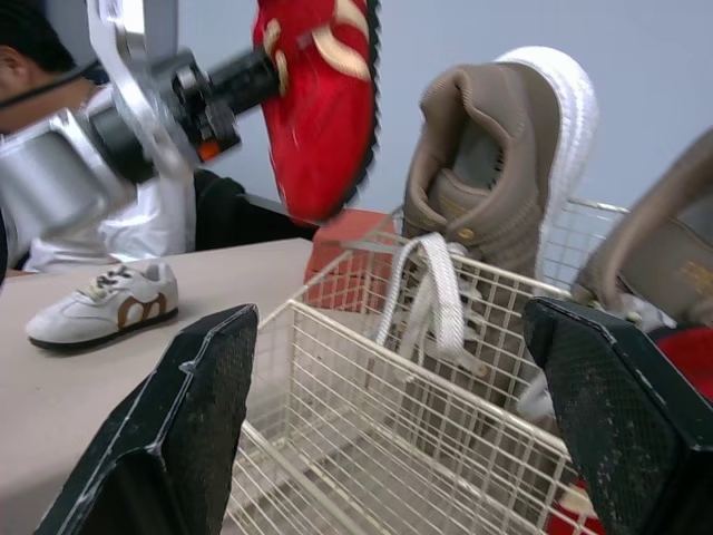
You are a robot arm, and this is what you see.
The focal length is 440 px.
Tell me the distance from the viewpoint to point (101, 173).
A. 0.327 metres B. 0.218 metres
B.
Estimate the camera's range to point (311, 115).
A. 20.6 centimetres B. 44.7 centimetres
A.
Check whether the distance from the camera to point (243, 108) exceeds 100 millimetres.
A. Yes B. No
A.
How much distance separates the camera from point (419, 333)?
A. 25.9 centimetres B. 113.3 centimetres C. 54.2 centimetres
A.
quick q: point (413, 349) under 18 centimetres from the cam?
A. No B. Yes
A.
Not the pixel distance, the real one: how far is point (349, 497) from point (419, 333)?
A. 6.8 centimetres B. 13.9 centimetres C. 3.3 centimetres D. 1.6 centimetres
B.
